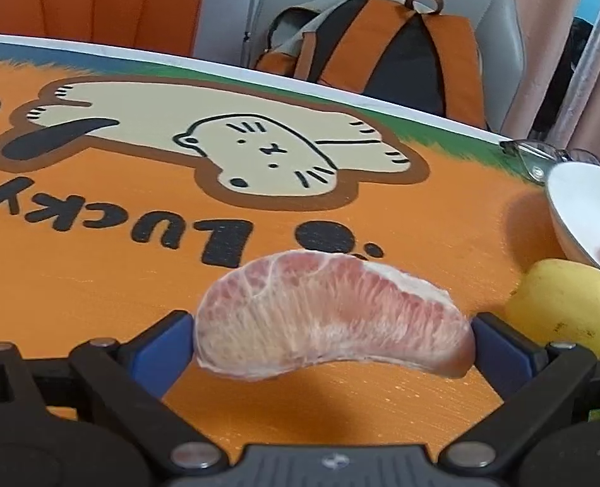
Prompt: Estimate the camera's range to the point at x=516, y=463.
Response: 0.061 m

Prompt: So how far away from us is the point at x=538, y=316 in this picture?
Response: 0.207 m

Prompt: Assess if the point at x=300, y=354 is at a larger distance from the camera than the point at x=318, y=424. True or false?
Response: false

